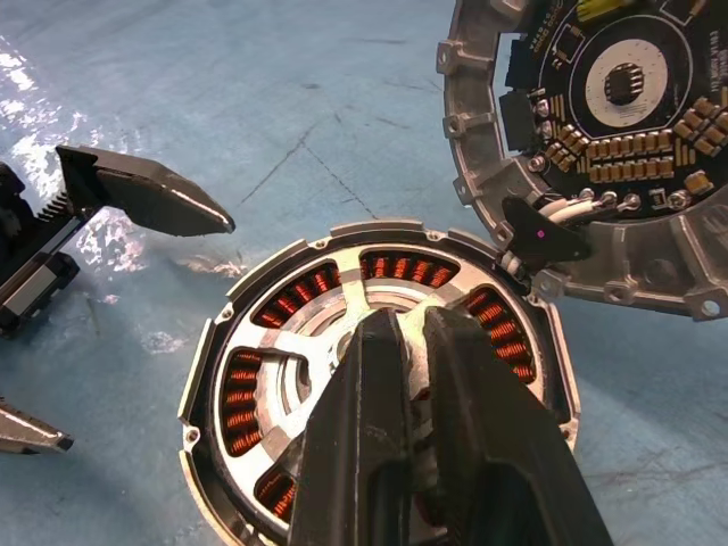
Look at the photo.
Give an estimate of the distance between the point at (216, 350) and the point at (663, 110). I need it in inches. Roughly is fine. ~4 inches.
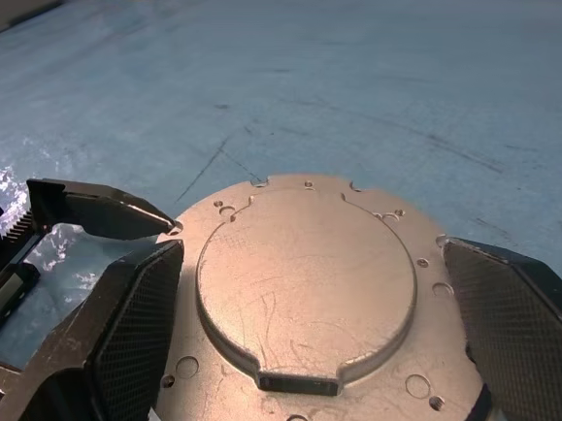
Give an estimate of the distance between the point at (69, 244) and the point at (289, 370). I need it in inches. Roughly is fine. ~7 inches.
